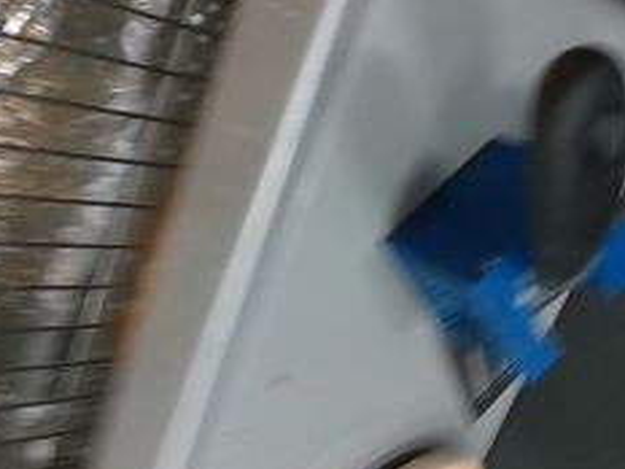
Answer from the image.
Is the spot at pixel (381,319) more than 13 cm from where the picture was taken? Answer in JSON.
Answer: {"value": true}
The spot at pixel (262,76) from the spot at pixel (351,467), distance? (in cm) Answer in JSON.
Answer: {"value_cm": 15.4}
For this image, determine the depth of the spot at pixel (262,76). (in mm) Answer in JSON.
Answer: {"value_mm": 191}
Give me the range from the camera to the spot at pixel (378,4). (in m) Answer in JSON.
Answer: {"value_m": 0.187}
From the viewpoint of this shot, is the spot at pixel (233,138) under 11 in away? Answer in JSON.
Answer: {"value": true}
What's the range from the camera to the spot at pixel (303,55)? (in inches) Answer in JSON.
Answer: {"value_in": 7.3}
